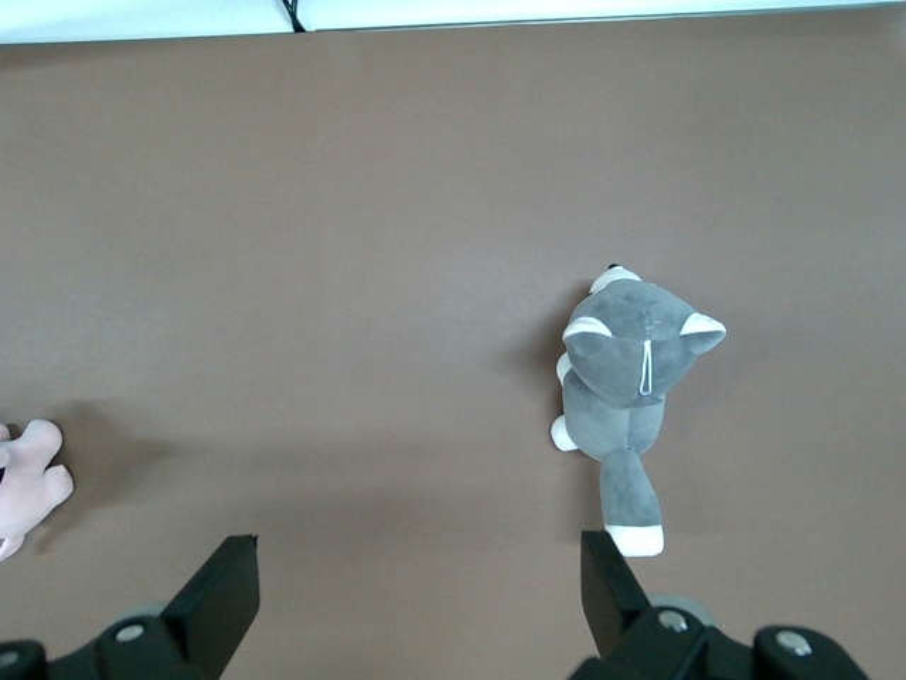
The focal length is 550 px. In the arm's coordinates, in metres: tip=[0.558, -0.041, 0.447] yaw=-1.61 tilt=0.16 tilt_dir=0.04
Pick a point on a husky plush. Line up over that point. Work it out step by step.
Husky plush: at (633, 339)
Spot straight below the gripper: (449, 411)
Offset right in the image ~ 0.160 m
Offset up in the image ~ 0.071 m
Image right, in the arm's axes = (cos(yaw), sin(yaw)) = (cos(-1.61), sin(-1.61)) = (-0.039, -0.999)
Image up, in the arm's axes = (-sin(yaw), cos(yaw)) = (0.999, -0.039)
Move = offset right * image right + offset up * image up = 0.160 * (-0.039, -0.999) + 0.071 * (0.999, -0.039) = (0.065, -0.163) m
Goal = tip + move = (0.558, -0.041) + (0.065, -0.163) = (0.623, -0.204) m
Distance to move = sqrt(0.065**2 + (-0.163)**2) = 0.175 m
Already lined up (within 0.02 m)? 0.175 >= 0.02, so no
